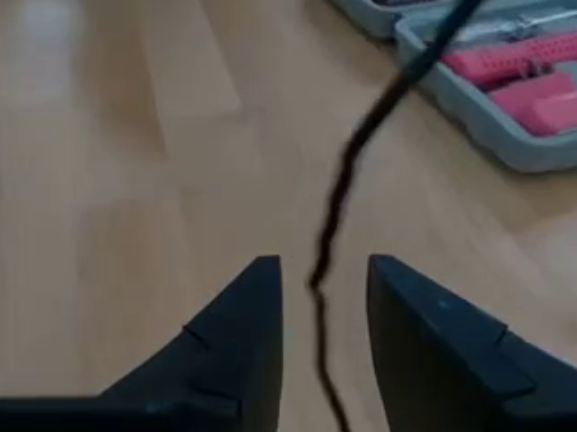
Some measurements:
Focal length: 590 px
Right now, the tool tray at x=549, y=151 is 177 millimetres from the gripper tips.
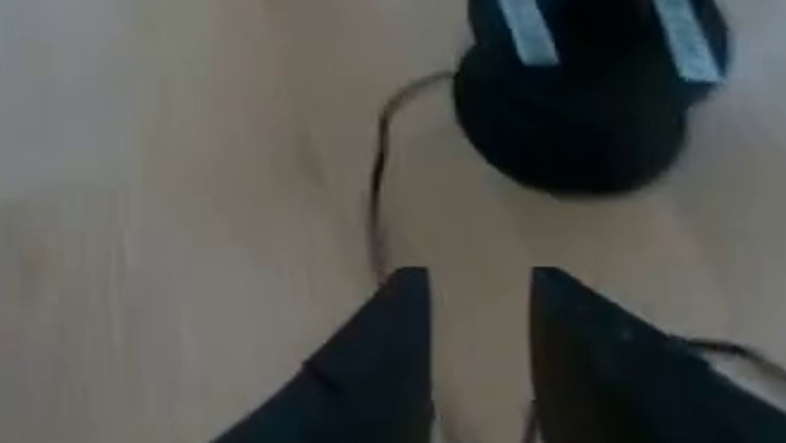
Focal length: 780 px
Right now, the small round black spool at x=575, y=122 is 93 millimetres from the gripper tips.
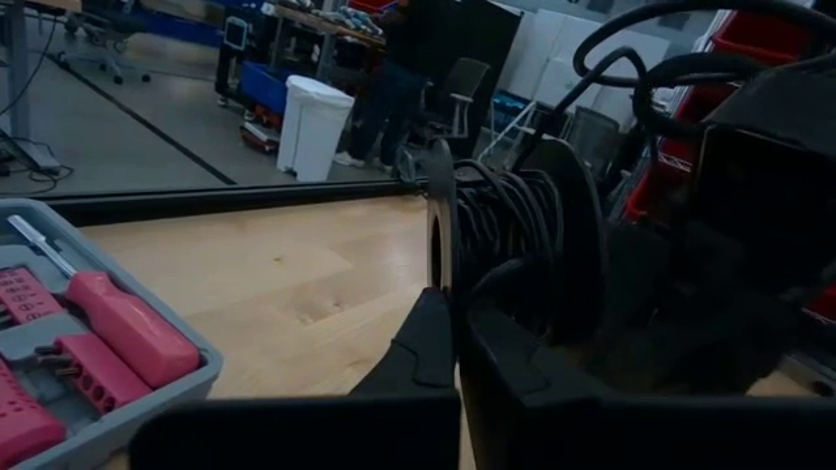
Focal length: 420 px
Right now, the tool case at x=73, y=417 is 176 millimetres from the gripper tips.
